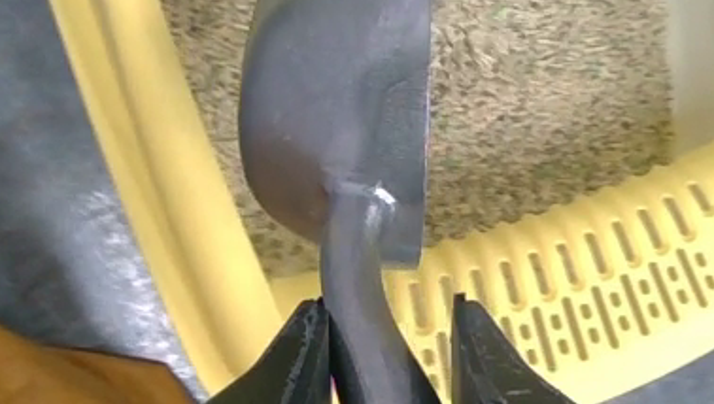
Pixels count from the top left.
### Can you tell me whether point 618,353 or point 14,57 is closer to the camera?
It's point 618,353.

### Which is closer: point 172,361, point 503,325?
I'd say point 503,325.

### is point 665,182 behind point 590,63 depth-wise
no

